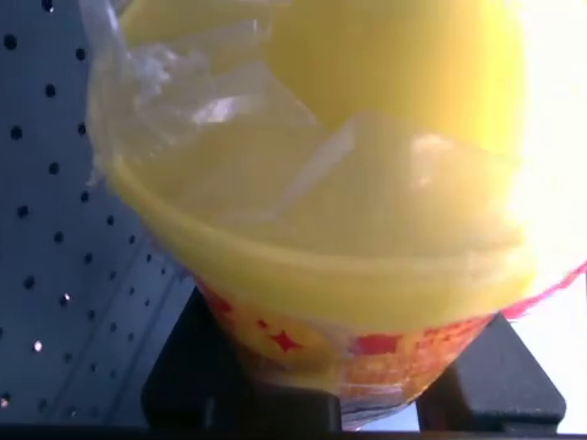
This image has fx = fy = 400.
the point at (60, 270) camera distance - 19.5 centimetres
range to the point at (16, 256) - 17.1 centimetres
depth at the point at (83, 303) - 21.4 centimetres
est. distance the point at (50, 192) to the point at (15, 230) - 2.2 centimetres
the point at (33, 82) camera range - 16.4 centimetres
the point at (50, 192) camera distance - 18.1 centimetres
